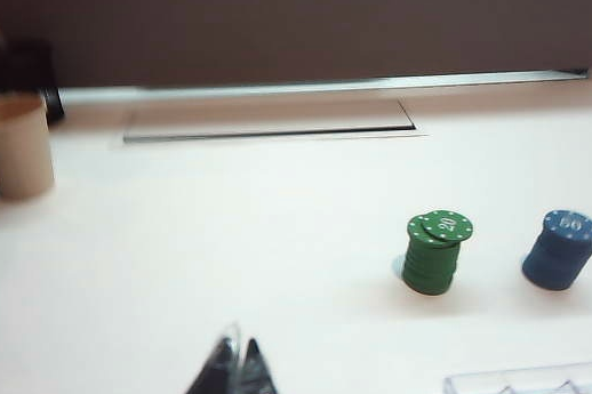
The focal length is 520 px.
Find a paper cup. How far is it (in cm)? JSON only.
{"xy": [7, 127], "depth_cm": 48.6}
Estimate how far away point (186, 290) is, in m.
0.422
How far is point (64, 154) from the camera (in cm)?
62.6
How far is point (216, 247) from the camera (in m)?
0.468
